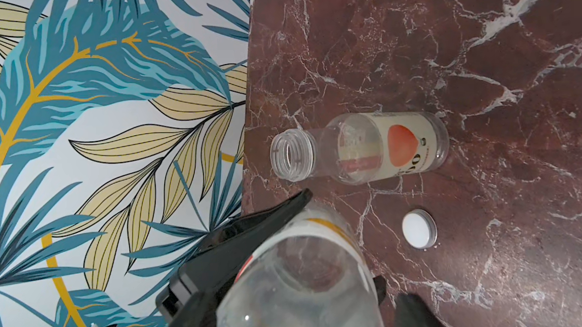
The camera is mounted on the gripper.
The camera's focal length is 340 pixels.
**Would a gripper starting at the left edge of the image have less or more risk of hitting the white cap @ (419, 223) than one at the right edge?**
less

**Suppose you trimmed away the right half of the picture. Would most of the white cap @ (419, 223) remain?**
no

